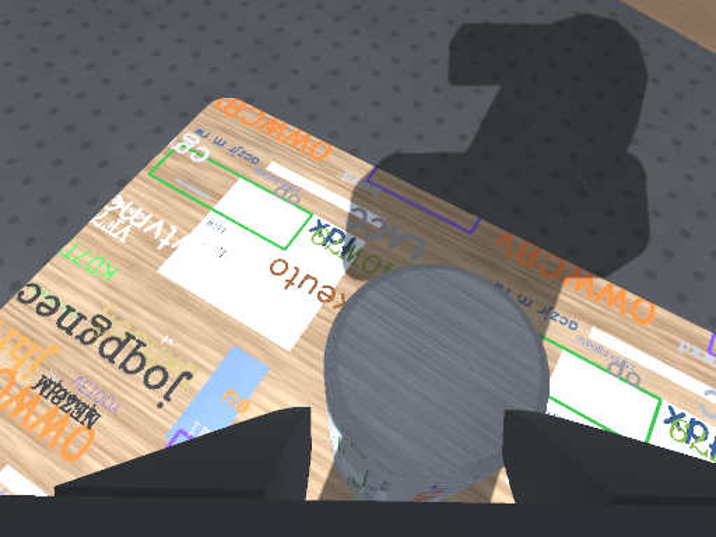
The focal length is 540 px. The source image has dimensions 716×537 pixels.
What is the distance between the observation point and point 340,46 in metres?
0.390

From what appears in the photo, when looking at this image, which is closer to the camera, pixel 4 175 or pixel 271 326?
pixel 271 326

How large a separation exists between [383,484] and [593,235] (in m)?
0.219

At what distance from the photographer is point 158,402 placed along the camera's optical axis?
0.872ft

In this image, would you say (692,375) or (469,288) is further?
(692,375)

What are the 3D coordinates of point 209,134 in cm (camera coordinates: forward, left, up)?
(34.7, 9.7, 8.7)

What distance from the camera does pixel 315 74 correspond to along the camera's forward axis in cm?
37.6

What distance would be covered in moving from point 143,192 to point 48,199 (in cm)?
5.6

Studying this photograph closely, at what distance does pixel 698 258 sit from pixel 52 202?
0.384 meters

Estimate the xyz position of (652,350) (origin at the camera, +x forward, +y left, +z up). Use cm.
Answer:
(28.6, -15.7, -4.4)

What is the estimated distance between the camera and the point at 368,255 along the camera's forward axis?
308mm

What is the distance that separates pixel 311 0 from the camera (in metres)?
0.414

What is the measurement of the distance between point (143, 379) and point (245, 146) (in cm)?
15.7

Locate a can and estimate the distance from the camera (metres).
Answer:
(428,382), 0.149 metres

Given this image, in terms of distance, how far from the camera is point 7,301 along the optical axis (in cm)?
28.9

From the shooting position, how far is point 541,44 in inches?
15.65

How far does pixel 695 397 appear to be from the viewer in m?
0.274
